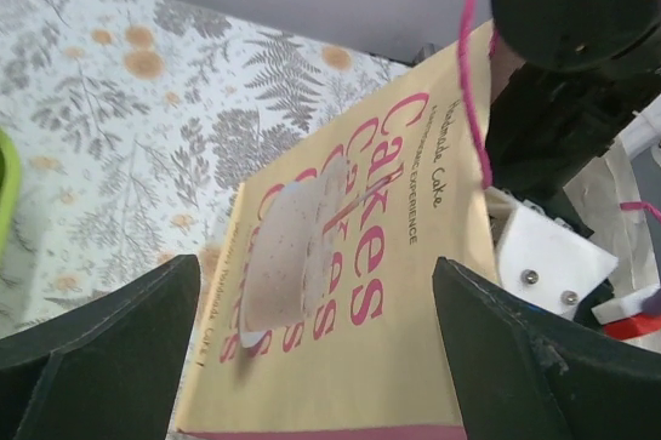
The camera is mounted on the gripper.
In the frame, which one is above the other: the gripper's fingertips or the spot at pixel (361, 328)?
In the frame, the gripper's fingertips are above the spot at pixel (361, 328).
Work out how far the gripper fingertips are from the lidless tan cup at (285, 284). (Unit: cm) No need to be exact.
The fingertips are 14 centimeters from the lidless tan cup at (285, 284).
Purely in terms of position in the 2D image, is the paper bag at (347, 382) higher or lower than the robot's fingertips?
In the 2D image, the paper bag at (347, 382) appears lower than the robot's fingertips.
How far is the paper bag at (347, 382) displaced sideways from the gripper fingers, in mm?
Approximately 13 millimeters to the right.
